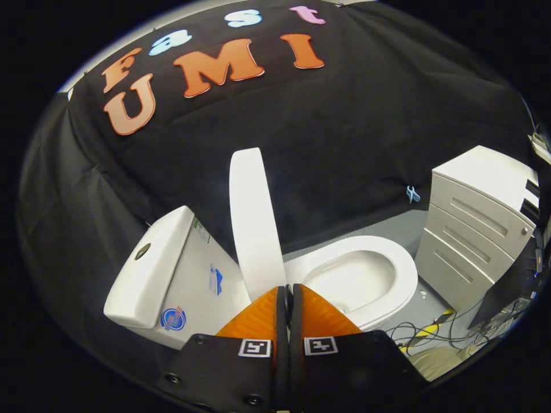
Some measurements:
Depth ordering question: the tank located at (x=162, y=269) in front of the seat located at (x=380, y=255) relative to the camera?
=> Yep
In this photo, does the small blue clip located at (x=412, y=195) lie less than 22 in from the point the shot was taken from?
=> Nope
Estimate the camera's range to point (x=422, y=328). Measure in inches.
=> 17
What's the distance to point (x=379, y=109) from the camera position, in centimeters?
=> 83
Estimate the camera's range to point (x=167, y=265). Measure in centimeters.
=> 27
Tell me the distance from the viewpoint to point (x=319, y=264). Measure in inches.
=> 22
